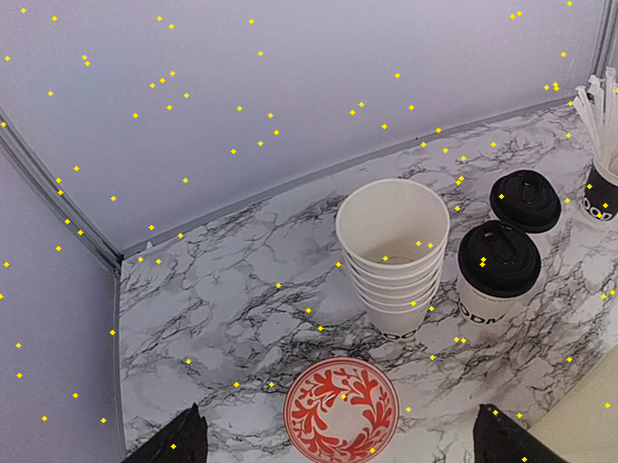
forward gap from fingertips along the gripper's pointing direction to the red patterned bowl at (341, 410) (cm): 18.9
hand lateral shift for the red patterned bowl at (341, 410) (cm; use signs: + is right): 0.4
